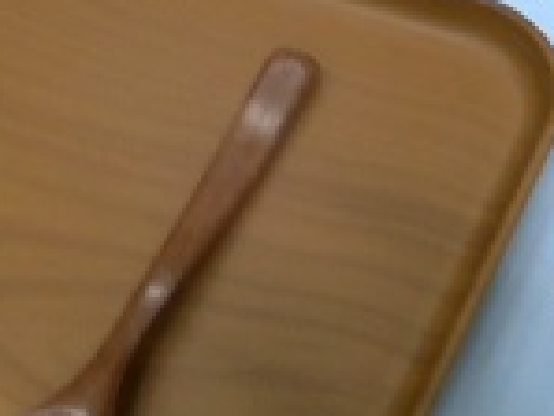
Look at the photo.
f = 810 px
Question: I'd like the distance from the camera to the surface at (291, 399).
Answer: 0.198 metres

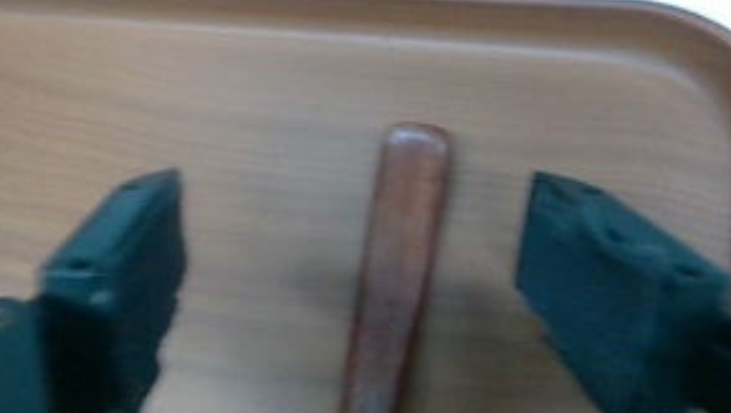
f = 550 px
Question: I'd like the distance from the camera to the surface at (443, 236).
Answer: 0.131 metres

